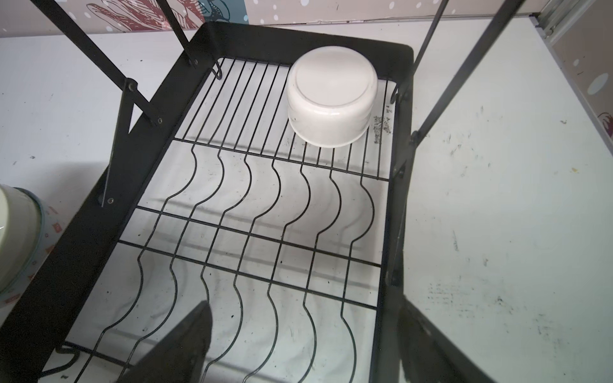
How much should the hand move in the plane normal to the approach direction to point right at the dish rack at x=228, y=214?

8.5 centimeters left / 4.8 centimeters down

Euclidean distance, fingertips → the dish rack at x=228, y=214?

approx. 17.6 centimeters

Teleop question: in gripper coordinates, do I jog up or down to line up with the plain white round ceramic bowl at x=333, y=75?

up

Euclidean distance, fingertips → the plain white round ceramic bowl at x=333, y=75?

approx. 22.1 centimeters

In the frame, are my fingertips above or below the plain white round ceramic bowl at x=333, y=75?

below

